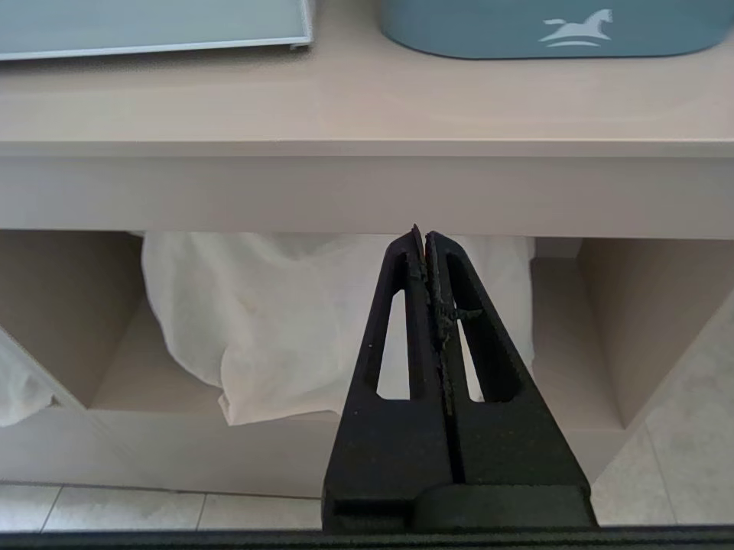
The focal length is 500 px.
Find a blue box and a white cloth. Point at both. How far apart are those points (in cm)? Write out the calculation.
Blue box: pixel (474, 29), depth ~ 41.3 cm
White cloth: pixel (260, 296), depth ~ 65.5 cm
Offset in the image plane ~ 33.2 cm
Depth offset = 65.5 - 41.3 = 24.2 cm
Total distance = sqrt(offset in the image plane**2 + depth offset**2) = sqrt(33.2**2 + 24.2**2) = 41.1 cm
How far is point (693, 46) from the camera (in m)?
0.42
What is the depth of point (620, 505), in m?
1.02
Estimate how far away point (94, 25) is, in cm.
41.5
